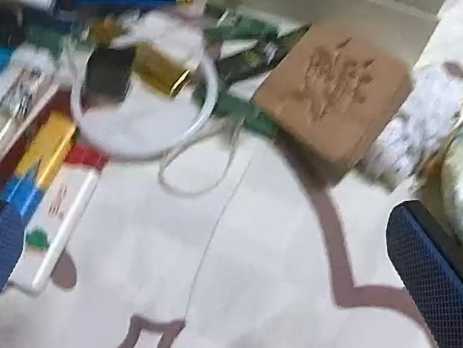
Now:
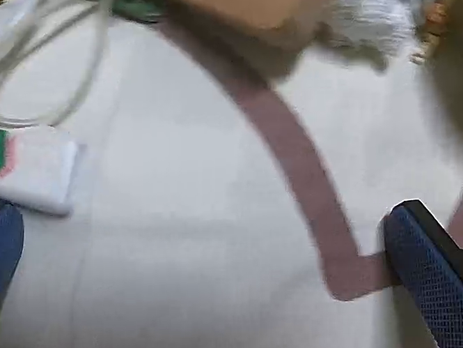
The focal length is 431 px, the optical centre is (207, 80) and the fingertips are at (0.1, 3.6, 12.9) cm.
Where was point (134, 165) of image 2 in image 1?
[242, 215]
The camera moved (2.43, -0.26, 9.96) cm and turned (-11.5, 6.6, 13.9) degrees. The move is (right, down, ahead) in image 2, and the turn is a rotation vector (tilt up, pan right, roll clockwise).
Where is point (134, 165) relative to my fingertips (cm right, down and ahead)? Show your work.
In image 1: (242, 215)
Lens distortion: too large to triangulate
Depth ≈ 11.3 cm
Right of the camera = (x - centre x) × depth / focal length = (134 - 207) × 11.3 / 431 = -1.9 cm
Down from the camera = (y - centre y) × depth / focal length = (165 - 80) × 11.3 / 431 = 2.2 cm
From the fingertips = (right, down, depth) - fingertips = (-1.9, 2.2, 11.3) - (0.1, 3.6, 12.9) = (-2.0, -1.4, -1.6) cm
Between the fingers? maybe
